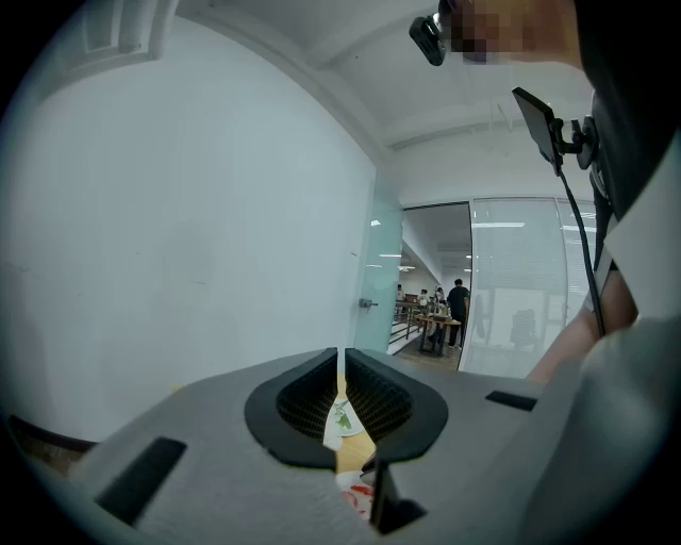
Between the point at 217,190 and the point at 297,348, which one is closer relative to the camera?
the point at 217,190

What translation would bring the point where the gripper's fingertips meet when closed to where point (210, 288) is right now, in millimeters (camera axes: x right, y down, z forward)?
(-569, 25, 468)

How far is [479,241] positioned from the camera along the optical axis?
1457 millimetres

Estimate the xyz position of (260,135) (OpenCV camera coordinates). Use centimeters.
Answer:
(-44.3, -74.6, 67.4)

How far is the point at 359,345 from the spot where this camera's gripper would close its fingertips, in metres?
1.381

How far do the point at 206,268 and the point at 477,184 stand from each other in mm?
2719

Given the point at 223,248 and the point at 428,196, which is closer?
the point at 223,248

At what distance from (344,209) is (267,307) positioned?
0.915 m

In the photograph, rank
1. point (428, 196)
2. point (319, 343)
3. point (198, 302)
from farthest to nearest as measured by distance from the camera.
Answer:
1. point (428, 196)
2. point (319, 343)
3. point (198, 302)

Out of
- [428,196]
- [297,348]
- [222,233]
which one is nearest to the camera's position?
[222,233]

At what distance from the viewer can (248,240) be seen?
0.706m

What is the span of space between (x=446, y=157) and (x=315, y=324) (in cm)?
274.1

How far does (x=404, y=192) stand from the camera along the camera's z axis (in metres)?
2.118

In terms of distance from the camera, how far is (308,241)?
3.226ft

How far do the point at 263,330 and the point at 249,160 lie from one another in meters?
0.889

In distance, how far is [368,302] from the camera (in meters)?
1.331

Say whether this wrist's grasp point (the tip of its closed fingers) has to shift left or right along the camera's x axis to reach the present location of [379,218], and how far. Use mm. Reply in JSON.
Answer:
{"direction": "right", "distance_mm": 385}

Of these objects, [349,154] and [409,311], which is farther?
[409,311]

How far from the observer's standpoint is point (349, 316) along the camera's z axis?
134.3 centimetres

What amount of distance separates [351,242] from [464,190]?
1.713 meters

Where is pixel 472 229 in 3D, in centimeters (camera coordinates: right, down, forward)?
(152.0, -47.8, 151.1)

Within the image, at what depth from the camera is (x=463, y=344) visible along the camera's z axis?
1378 millimetres

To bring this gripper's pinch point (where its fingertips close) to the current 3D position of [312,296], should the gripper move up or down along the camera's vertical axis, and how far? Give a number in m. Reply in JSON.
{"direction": "down", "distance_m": 0.113}

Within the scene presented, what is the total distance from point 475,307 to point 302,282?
1.729 m

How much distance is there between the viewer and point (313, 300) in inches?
40.66

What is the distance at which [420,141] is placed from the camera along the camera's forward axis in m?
2.001

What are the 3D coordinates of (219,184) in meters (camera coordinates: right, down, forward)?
(-0.547, -0.391, 0.575)
